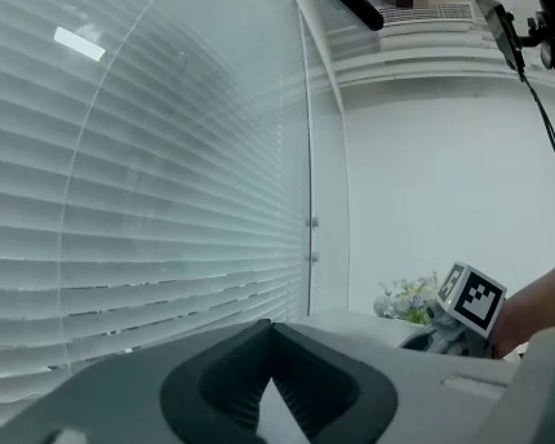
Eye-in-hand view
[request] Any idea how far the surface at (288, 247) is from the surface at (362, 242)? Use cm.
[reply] Around 140.4 cm.
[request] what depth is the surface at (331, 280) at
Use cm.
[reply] Around 87.0 cm.
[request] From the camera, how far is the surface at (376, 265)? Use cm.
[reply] Around 157.8 cm.
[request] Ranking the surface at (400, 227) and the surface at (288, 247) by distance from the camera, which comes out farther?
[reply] The surface at (400, 227).
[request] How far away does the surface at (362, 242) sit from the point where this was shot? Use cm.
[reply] Around 166.3 cm.
